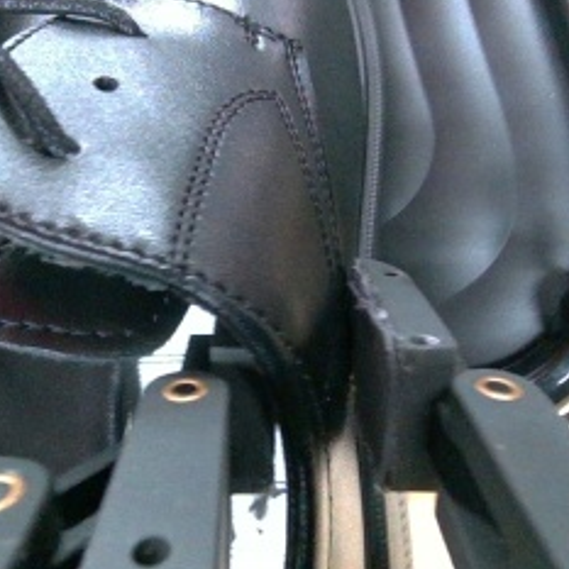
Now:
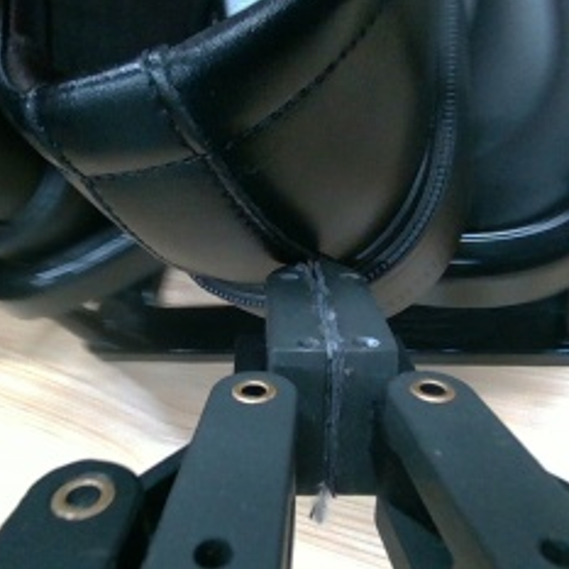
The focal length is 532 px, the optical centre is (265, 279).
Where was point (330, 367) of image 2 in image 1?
moved
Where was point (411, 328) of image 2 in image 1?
hidden
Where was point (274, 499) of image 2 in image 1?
on the gripper
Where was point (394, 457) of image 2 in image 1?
on the gripper
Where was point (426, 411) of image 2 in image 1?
on the gripper
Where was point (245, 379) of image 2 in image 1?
on the gripper
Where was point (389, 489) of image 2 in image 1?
on the gripper
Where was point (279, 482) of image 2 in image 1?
on the gripper
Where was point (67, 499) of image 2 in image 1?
on the gripper
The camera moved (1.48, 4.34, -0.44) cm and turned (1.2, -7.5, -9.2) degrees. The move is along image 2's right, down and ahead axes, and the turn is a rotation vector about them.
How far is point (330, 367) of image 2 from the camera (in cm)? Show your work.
In image 1: it moved, so can't triangulate
Depth by eye ≈ 8.0 cm
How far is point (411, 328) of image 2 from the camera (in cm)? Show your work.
In image 1: hidden, so can't triangulate
Depth by eye ≈ 23.4 cm
